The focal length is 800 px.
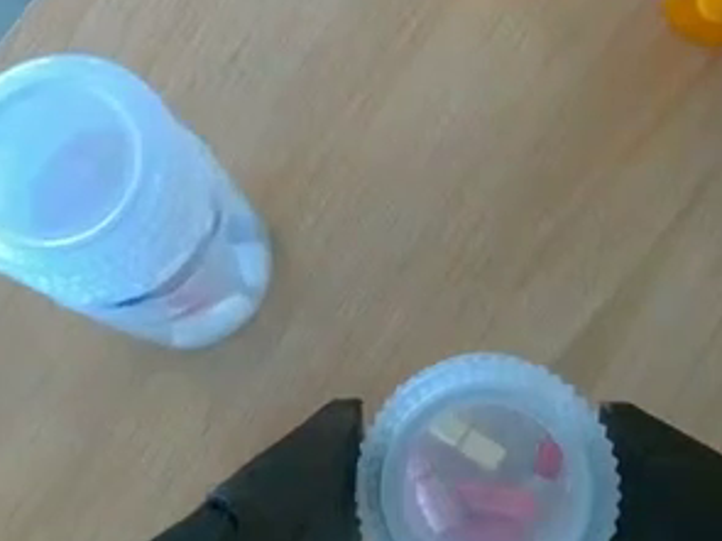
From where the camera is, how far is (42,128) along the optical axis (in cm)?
11.1

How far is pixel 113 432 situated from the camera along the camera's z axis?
16.0cm

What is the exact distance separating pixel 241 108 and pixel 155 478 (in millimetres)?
79

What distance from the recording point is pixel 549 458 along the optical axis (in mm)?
92

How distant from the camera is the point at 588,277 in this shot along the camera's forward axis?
15.6 cm

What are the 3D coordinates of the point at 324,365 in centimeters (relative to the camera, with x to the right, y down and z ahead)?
(-0.7, 1.9, 15.9)

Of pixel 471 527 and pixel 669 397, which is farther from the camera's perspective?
pixel 669 397

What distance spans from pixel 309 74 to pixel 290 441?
0.10m

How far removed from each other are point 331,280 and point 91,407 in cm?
5.4

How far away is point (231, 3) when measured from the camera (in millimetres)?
181

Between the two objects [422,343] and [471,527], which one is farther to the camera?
[422,343]

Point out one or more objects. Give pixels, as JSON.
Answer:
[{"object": "clear bottle", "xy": [488, 485]}]

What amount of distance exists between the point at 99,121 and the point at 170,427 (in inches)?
2.75

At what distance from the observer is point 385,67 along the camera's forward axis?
0.17 metres

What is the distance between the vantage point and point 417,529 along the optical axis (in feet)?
0.30

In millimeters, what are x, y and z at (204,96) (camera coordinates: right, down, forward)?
(-33, -37, 176)

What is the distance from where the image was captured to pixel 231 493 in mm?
76

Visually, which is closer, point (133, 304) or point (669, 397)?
point (133, 304)
